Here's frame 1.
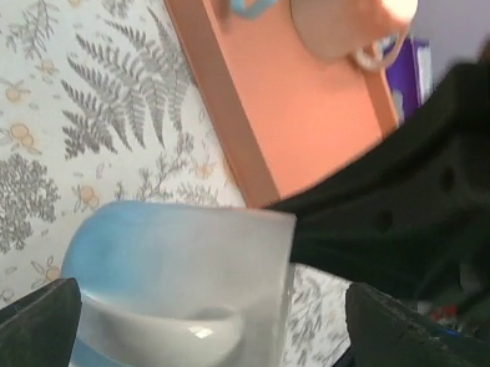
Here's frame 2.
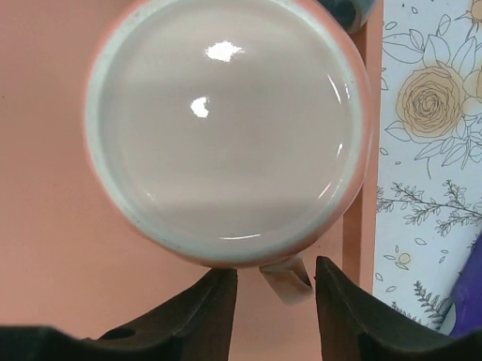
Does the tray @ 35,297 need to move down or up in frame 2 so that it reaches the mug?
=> up
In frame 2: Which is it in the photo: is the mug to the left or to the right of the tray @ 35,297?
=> right
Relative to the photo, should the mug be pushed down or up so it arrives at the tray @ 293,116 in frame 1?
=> down
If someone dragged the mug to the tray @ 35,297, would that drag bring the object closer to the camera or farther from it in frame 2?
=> farther
